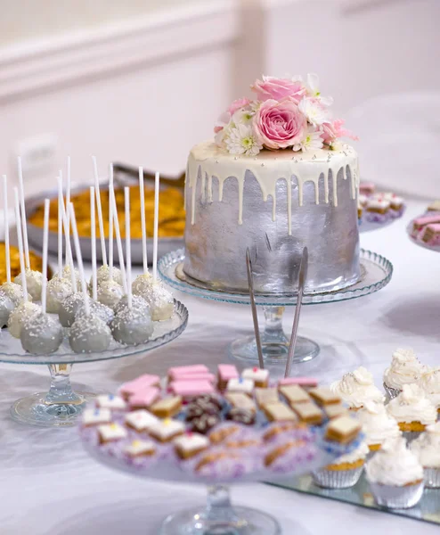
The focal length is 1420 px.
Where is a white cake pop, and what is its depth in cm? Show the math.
Pixel: (86, 323)
Edge pixels: (70, 203), (92, 351)
Size in the image = sqrt((92 - 70)^2 + (351 - 203)^2) = 150 px
Physical size ≈ 14.5 cm
Depth = focal length * physical size / size in the image = 1420 * 14.5 / 150 = 137.3 cm
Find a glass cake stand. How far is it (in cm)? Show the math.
Pixel: (277, 304)
Edge pixels: (163, 279), (387, 283)
Size in the image = sqrt((387 - 163)^2 + (283 - 279)^2) = 224 px
Physical size ≈ 26.2 cm
Depth = focal length * physical size / size in the image = 1420 * 26.2 / 224 = 166.1 cm
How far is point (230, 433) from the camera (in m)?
1.147
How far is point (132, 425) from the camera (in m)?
1.156
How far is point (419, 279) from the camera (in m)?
1.894
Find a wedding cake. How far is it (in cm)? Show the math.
Pixel: (274, 194)
Edge pixels: (258, 291), (292, 78)
Size in the image = sqrt((292 - 258)^2 + (291 - 78)^2) = 216 px
Physical size ≈ 23.8 cm
Depth = focal length * physical size / size in the image = 1420 * 23.8 / 216 = 156.5 cm
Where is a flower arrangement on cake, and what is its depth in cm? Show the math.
Pixel: (280, 119)
Edge pixels: (215, 124), (340, 119)
Size in the image = sqrt((340 - 215)^2 + (124 - 119)^2) = 125 px
Physical size ≈ 13.9 cm
Depth = focal length * physical size / size in the image = 1420 * 13.9 / 125 = 157.9 cm
